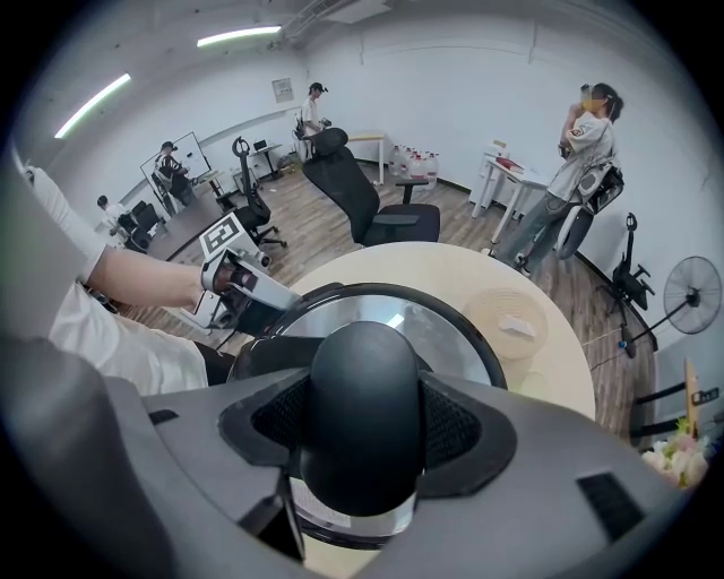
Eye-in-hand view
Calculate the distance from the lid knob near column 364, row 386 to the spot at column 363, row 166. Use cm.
~407.0 cm

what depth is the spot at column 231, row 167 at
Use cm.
~267.8 cm

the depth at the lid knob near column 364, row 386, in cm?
~8.3 cm

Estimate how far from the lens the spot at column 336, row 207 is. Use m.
~2.185 m

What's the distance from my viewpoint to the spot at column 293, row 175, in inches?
~131.9 in

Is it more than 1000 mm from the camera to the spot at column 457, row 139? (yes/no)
Yes

